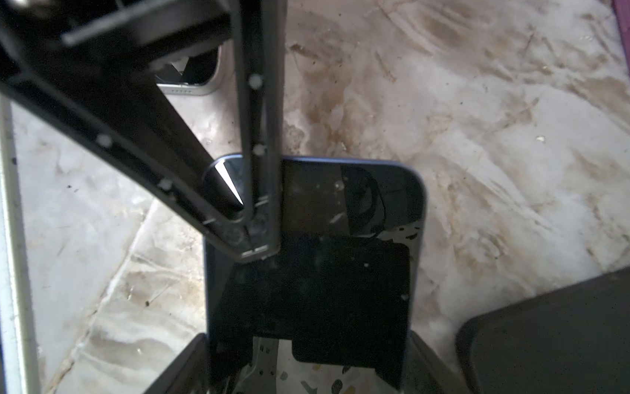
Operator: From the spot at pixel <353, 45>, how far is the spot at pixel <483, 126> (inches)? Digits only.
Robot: 3.1
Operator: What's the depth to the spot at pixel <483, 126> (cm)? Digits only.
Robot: 13.2
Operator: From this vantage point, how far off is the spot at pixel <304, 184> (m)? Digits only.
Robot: 0.084
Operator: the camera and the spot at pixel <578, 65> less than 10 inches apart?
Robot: Yes.
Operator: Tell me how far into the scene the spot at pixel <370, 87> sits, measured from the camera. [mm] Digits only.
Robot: 134
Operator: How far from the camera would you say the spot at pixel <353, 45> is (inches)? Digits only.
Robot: 5.4
